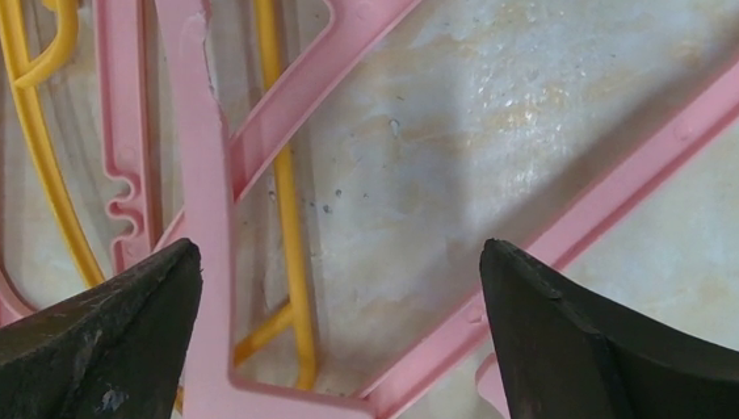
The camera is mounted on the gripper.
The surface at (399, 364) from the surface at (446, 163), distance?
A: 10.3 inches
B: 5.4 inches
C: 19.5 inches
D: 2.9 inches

D: 2.9 inches

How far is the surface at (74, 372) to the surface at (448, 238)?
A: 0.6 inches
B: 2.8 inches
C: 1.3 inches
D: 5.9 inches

D: 5.9 inches

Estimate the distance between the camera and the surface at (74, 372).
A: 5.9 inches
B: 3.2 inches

B: 3.2 inches

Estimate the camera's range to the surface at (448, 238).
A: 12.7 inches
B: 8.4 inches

B: 8.4 inches

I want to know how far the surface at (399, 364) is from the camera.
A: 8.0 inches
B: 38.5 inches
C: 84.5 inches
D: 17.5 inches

A: 8.0 inches

